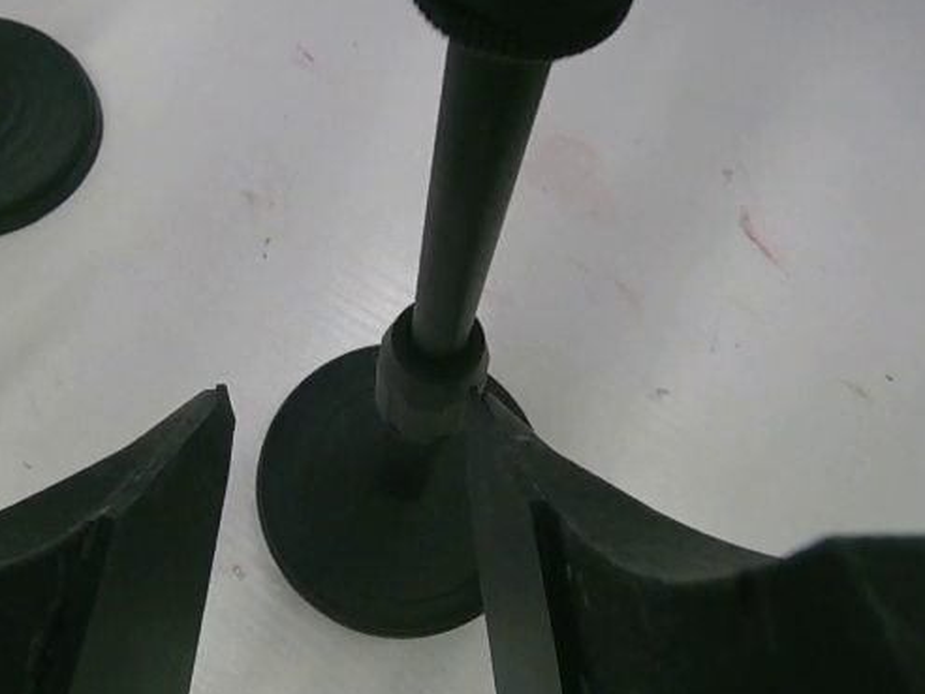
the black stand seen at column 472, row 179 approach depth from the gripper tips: 0.8 cm
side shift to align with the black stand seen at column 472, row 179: right by 2.1 cm
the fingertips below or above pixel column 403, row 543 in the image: above
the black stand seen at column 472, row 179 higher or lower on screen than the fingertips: higher
